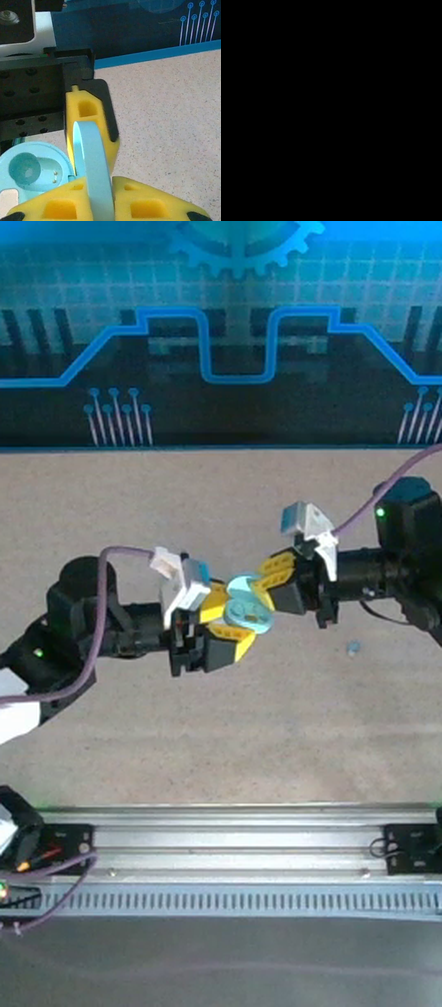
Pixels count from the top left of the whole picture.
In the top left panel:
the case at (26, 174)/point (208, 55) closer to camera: case at (26, 174)
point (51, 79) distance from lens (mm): 142
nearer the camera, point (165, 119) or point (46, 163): point (46, 163)
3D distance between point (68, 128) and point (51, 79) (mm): 35
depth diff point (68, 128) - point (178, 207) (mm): 67
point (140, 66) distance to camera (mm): 704
